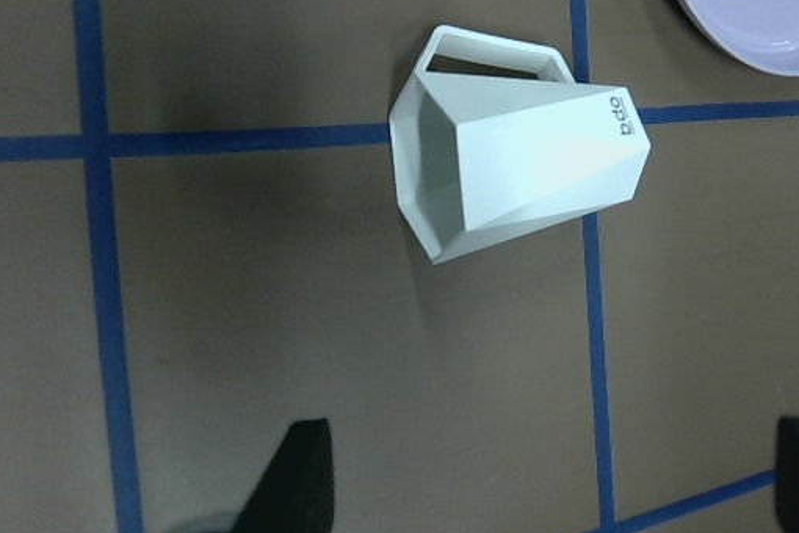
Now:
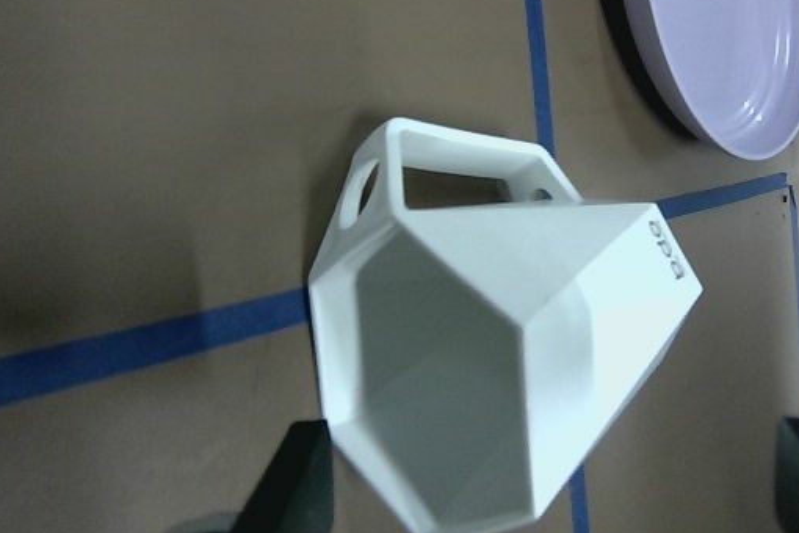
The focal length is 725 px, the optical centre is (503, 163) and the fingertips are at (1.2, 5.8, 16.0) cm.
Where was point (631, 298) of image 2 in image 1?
[567, 135]
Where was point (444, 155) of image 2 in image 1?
[483, 52]
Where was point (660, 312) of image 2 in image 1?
[597, 151]
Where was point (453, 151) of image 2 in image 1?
[488, 49]
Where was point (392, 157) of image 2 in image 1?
[430, 46]
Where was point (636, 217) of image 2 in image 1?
[598, 92]
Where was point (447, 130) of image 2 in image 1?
[481, 35]
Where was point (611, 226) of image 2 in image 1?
[571, 94]
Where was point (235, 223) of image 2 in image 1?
[347, 81]
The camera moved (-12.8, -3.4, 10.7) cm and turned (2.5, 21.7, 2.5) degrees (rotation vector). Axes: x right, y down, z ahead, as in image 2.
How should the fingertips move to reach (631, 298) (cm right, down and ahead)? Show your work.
Same point in image 1: (567, 135)
Lens distortion: small
With the camera's turn undone = (567, 135) rotated by (-2.5, -21.7, -2.5) degrees = (286, 170)
Disparity in x = 286 − 631 = -345 px
Pixels from centre = 286 − 503 = -217 px
Depth = (focal length × move right − pixels from centre × move ahead) / disparity = (725 × (-12.8) − (-217) × 10.7) / (-345) = (-9280 − (-2321.9)) / (-345) = -6958.1 / (-345) = 20.2 cm
Right of the camera = (x − centre x) × depth / focal length = (631 − 503) × 20.2 / 725 = 3.6 cm
Down from the camera = (y − centre y) × depth / focal length = (298 − 163) × 20.2 / 725 = 3.8 cm
Offset = (right, down, depth) − fingertips = (3.6, 3.8, 20.2) − (1.2, 5.8, 16.0) = (2.4, -2.0, 4.2) cm
Between the fingers? no
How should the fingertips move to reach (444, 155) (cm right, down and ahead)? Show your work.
Same point in image 1: (483, 52)
Lens distortion: small
With the camera's turn undone = (483, 52) rotated by (-2.5, -21.7, -2.5) degrees = (187, 84)
Disparity in x = 187 − 444 = -257 px
Pixels from centre = 187 − 503 = -316 px
Depth = (focal length × move right − pixels from centre × move ahead) / disparity = (725 × (-12.8) − (-316) × 10.7) / (-257) = (-9280 − (-3381.2)) / (-257) = -5898.8 / (-257) = 23.0 cm
Right of the camera = (x − centre x) × depth / focal length = (444 − 503) × 23.0 / 725 = -1.9 cm
Down from the camera = (y − centre y) × depth / focal length = (155 − 163) × 23.0 / 725 = -0.3 cm
Offset = (right, down, depth) − fingertips = (-1.9, -0.3, 23.0) − (1.2, 5.8, 16.0) = (-3.1, -6.1, 7.0) cm
Between the fingers? no
